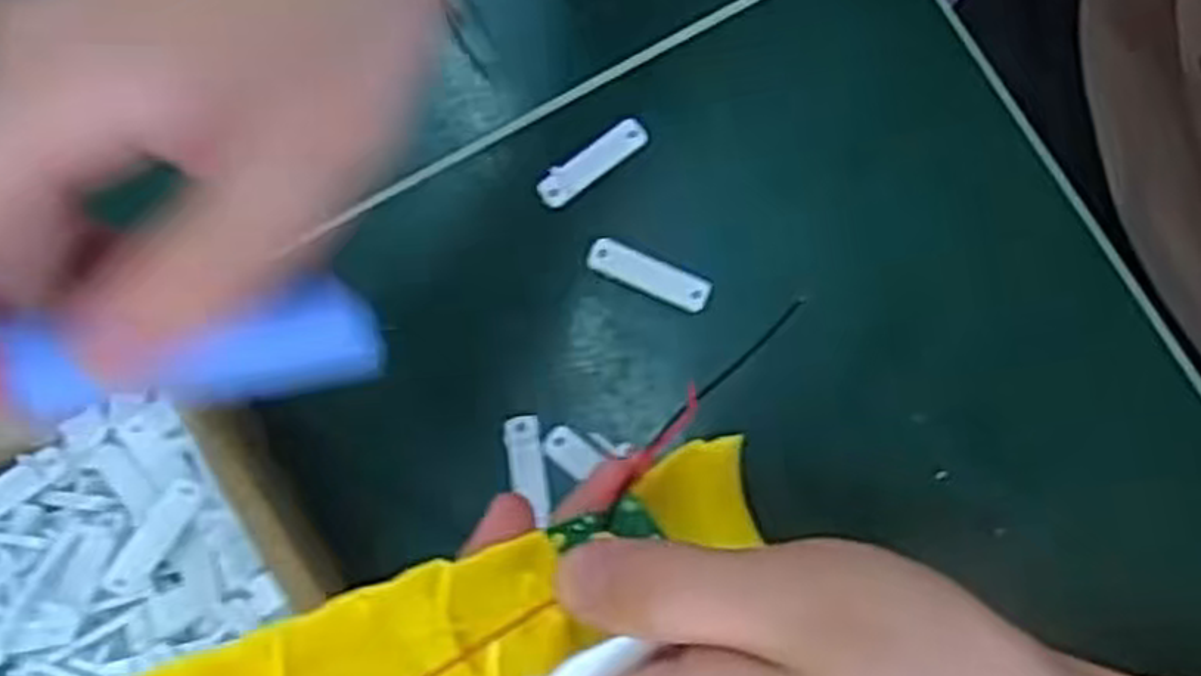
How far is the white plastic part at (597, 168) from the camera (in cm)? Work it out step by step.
Edges: (540, 200), (645, 129)
Physical size ≈ 4.0 cm
Size in pixels = √((645 - 540)² + (200 - 129)²) = 127 px
Focal length ≈ 1140 px
Depth = focal length × physical size / size in pixels = 1140 × 4.0 / 127 = 35.9 cm
